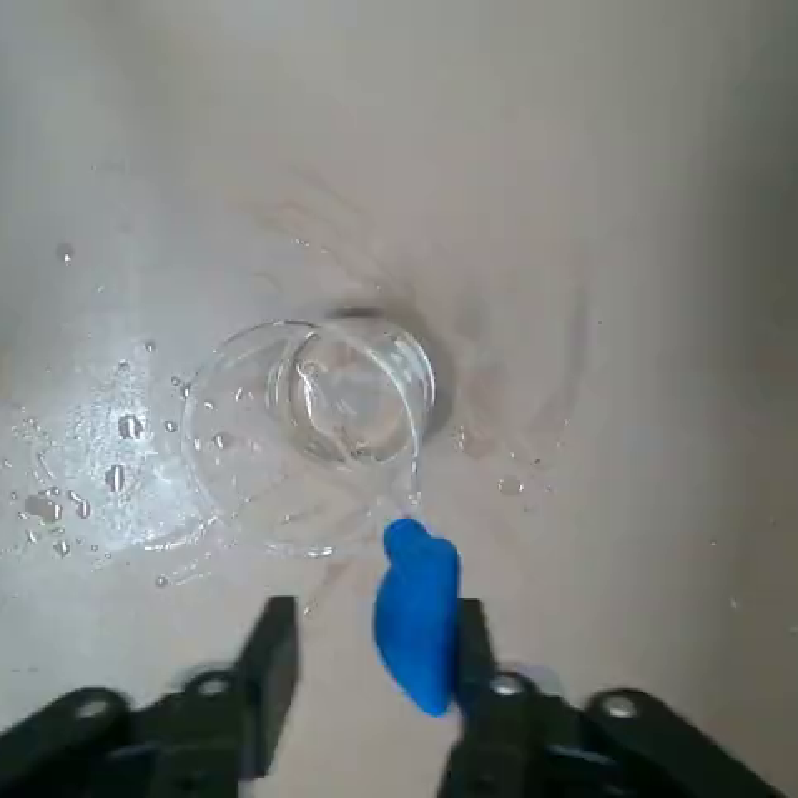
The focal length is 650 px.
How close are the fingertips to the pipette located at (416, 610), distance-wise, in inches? about 0.9 inches
